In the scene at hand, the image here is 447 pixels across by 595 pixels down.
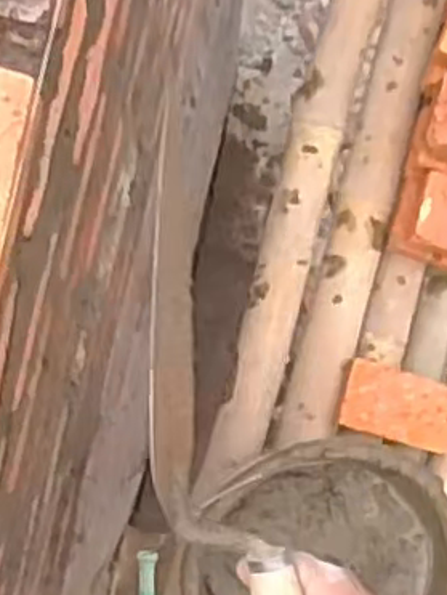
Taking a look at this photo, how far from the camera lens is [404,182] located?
3.849ft

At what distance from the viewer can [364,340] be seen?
1180mm

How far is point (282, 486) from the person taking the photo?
3.330 ft

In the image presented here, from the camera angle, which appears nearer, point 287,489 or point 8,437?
point 8,437

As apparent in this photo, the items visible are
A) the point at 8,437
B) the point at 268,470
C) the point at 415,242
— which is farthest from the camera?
the point at 415,242

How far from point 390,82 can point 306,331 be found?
0.32m

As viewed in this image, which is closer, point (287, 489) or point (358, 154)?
point (287, 489)

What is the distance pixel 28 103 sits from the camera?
561mm

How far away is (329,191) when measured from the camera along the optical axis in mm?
1174

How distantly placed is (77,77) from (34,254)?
12.5 cm

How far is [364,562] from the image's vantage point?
102.2 cm

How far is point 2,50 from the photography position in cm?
58.1

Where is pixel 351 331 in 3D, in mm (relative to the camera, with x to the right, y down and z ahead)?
(157, 41, 1166)

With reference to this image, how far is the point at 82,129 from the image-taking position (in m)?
0.73

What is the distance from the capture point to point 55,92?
636mm

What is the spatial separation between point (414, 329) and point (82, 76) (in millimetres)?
640

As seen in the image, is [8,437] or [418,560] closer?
[8,437]

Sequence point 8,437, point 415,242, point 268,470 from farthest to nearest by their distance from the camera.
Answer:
point 415,242 → point 268,470 → point 8,437

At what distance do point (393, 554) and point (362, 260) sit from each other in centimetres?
35.8

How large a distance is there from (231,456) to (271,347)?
0.464 ft

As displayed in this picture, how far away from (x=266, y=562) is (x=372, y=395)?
0.72 meters

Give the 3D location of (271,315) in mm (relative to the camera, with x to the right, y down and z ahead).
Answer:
(59, 22, 1166)

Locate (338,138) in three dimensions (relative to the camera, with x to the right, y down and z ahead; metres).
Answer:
(0.140, -0.189, 1.180)
